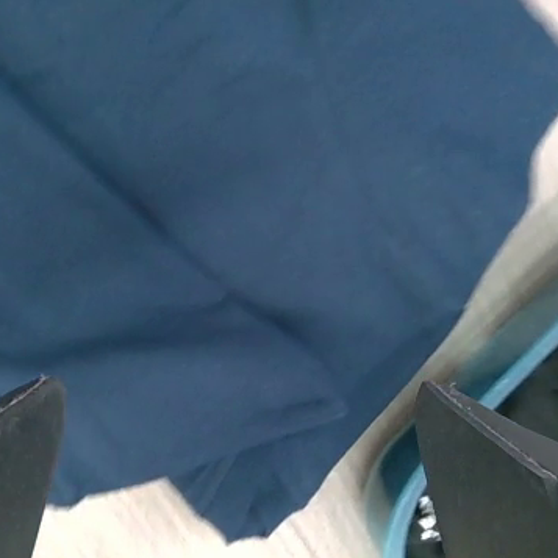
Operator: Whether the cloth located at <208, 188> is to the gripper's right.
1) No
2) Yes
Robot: 1
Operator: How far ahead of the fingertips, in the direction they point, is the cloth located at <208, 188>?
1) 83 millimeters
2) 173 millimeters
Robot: 2
